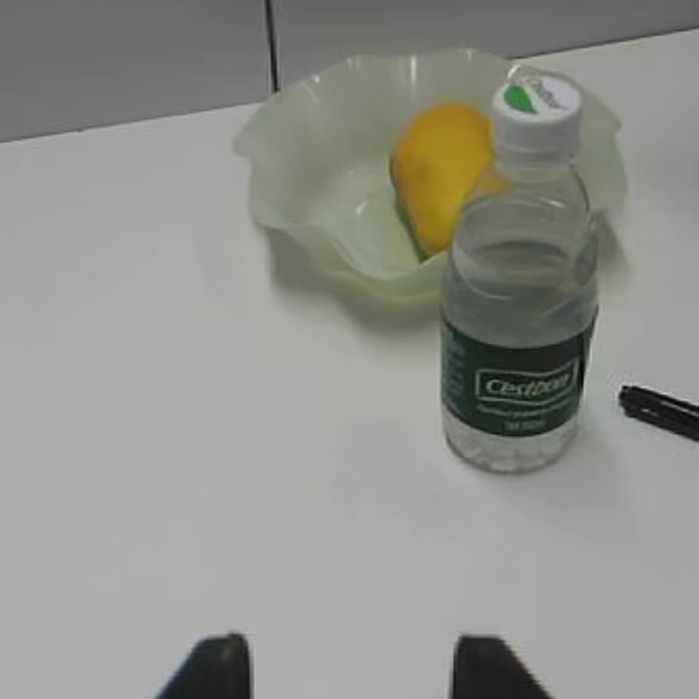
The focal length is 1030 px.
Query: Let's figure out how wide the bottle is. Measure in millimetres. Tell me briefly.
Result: Looks like 56 mm.
